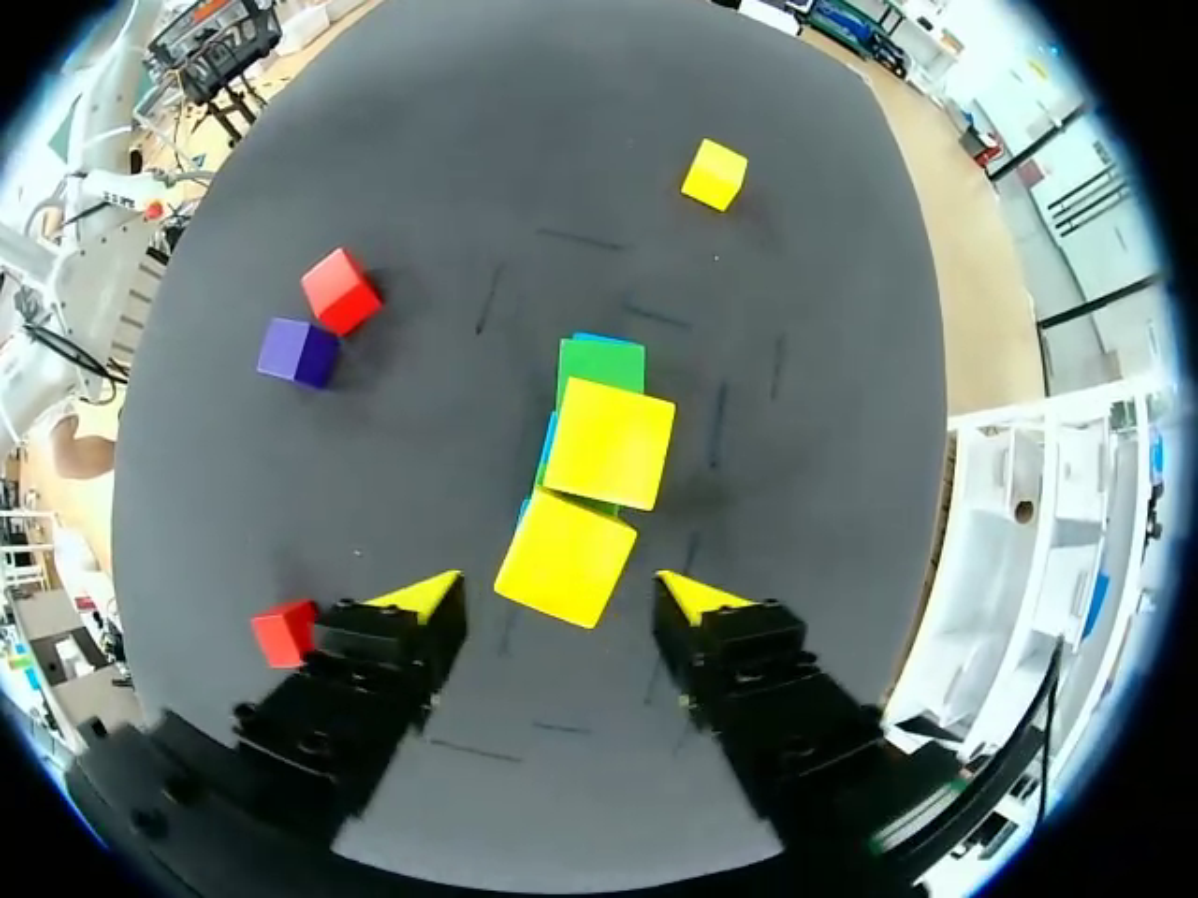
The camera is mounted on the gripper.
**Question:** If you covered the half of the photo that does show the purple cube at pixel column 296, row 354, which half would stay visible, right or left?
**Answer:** right

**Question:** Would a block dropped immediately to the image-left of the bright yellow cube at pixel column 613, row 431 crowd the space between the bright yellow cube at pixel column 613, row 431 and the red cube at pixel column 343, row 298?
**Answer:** yes

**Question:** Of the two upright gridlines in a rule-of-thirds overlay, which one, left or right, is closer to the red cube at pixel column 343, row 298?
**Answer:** left

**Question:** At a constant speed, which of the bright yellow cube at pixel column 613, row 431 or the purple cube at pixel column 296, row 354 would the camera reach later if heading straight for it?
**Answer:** the purple cube

